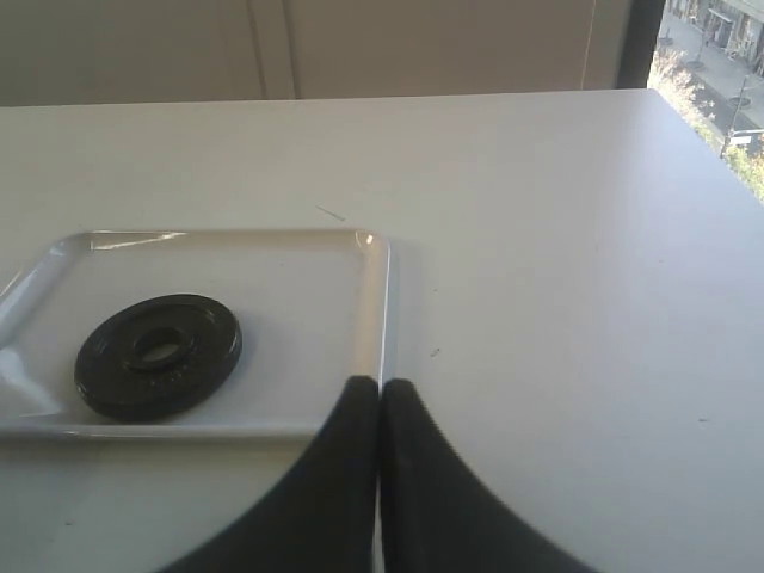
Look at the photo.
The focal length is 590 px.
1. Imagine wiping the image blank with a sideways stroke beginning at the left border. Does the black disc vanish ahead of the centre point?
Yes
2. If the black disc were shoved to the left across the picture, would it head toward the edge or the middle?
The edge
